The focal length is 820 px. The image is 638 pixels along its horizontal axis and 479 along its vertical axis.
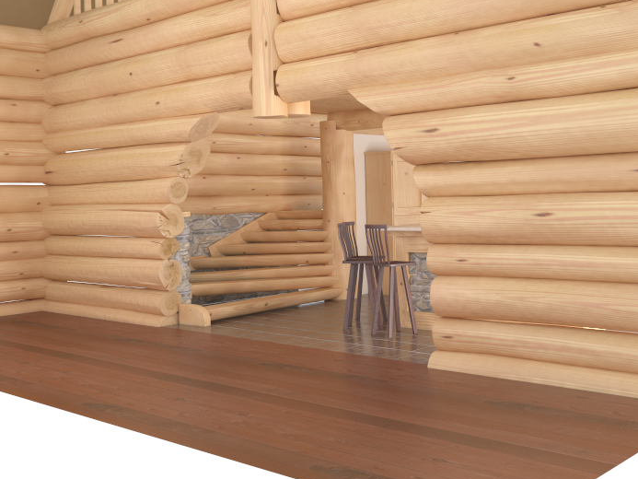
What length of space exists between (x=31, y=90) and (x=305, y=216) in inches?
186

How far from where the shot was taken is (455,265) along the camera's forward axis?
763 cm

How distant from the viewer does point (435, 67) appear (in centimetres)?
769

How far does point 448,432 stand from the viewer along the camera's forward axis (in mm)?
5660

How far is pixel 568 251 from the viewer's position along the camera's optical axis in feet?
22.5

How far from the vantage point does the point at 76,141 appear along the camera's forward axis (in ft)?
40.6

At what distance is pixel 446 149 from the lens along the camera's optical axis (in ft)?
24.9

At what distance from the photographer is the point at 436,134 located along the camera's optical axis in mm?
7623

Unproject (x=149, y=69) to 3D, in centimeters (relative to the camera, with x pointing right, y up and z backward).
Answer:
(-225, 226, -1091)

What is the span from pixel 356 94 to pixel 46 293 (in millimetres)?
7006

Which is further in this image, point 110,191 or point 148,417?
point 110,191

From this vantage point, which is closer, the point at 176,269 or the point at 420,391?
the point at 420,391

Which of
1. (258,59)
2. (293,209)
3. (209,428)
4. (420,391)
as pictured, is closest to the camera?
(209,428)

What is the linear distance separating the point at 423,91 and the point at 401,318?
3454 mm

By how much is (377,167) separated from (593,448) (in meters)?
8.89

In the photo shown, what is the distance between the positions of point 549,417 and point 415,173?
2.94 metres

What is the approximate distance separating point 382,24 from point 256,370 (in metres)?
3.64

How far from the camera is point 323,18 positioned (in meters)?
8.66

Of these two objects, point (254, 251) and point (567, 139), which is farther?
point (254, 251)

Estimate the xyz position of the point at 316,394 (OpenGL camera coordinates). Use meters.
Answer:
(-0.02, -1.30, -6.91)

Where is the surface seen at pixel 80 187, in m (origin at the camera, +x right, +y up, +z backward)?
(-3.59, 0.79, -12.52)

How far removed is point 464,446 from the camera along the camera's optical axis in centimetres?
534

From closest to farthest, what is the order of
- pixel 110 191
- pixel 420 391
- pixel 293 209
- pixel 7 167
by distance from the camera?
pixel 420 391 → pixel 110 191 → pixel 7 167 → pixel 293 209
